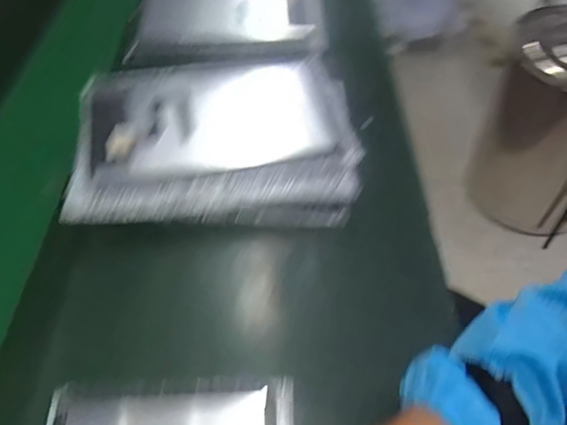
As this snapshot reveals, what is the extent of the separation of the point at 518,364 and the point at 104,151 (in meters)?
0.404

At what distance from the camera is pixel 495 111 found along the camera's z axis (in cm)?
137.4

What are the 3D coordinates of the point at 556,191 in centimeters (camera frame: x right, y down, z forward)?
(86.9, -6.7, 143.7)

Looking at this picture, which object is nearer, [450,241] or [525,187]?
[450,241]

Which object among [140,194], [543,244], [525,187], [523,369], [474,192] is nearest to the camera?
[523,369]

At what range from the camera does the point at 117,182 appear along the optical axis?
0.444 metres

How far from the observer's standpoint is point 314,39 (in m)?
0.672

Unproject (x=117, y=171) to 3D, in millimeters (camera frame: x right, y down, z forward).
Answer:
(-157, -40, 450)

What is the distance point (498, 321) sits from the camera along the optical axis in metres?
0.349

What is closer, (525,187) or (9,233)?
(9,233)

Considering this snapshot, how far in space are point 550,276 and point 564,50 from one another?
0.621m

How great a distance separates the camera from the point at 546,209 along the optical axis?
150.2 cm

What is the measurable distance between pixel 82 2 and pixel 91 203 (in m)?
1.112

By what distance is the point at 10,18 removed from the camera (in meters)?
1.364

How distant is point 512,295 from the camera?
1.270 m

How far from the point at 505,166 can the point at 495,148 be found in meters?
0.071

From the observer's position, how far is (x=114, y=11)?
1.307m

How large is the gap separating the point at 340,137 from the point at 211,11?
38.2cm

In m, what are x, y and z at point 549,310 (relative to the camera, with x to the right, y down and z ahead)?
(0.205, 0.076, 0.347)

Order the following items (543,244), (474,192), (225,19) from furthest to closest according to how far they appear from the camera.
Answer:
(474,192)
(543,244)
(225,19)

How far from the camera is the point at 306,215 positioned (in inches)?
18.61

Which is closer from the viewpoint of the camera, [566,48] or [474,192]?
[566,48]

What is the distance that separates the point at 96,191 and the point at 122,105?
113mm
